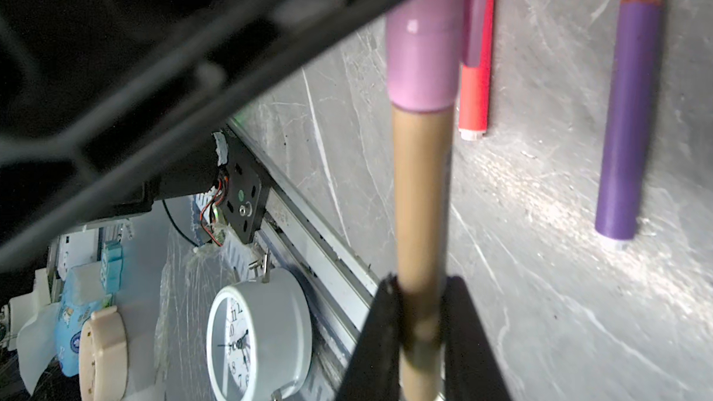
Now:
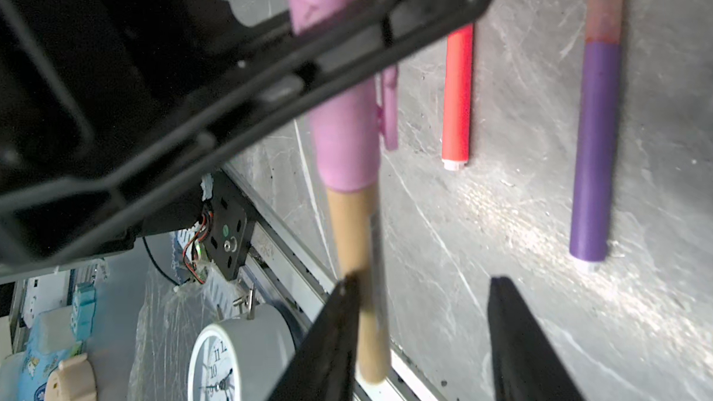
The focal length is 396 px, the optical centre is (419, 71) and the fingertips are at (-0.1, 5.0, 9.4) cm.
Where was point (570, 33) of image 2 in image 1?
out of view
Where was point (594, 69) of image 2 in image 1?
[630, 32]
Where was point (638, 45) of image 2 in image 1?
[682, 5]
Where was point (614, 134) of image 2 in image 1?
[650, 104]
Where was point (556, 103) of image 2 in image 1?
[584, 70]
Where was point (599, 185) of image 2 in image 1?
[630, 158]
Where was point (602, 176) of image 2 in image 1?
[634, 148]
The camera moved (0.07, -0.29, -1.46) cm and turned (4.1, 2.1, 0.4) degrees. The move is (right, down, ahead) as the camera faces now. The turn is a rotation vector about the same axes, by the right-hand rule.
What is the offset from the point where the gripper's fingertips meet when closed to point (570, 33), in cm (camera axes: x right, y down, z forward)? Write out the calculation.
Same point in image 1: out of view, so can't triangulate
Estimated depth ≈ 20.3 cm
Right of the camera ≈ 7.7 cm
Down from the camera ≈ -1.8 cm
From the fingertips = (right, down, depth) - fingertips = (7.7, -1.8, 20.3) - (-0.1, 5.0, 9.4) = (7.8, -6.8, 10.9) cm
Between the fingers? no
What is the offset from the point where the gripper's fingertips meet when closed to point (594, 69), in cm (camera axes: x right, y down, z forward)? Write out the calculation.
Same point in image 1: (630, 32)
Lens distortion: small
Corrected for the turn = (630, 32) rotated by (-4.1, -2.1, -0.4) degrees = (611, 60)
Shift in x = 611 - 594 = 17 px
Pixels from centre = 611 - 419 = 192 px
Depth = (focal length * move right - pixels from centre * move ahead) / shift = (396 * 0.07 - 192 * (-1.46)) / 17 = (27.72 - (-280.32)) / 17 = 308.04 / 17 = 18.1 cm
Right of the camera = (x - centre x) * depth / focal length = (594 - 419) * 18.1 / 396 = 8.0 cm
Down from the camera = (y - centre y) * depth / focal length = (69 - 71) * 18.1 / 396 = -0.1 cm
From the fingertips = (right, down, depth) - fingertips = (8.0, -0.1, 18.1) - (-0.1, 5.0, 9.4) = (8.1, -5.1, 8.7) cm
Between the fingers? no
